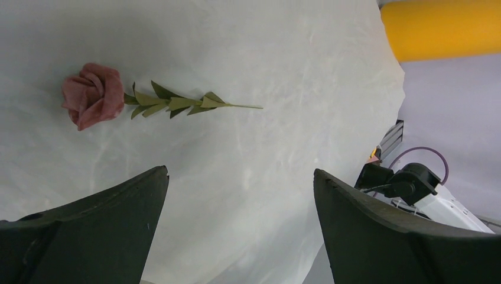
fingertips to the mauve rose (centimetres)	12.5
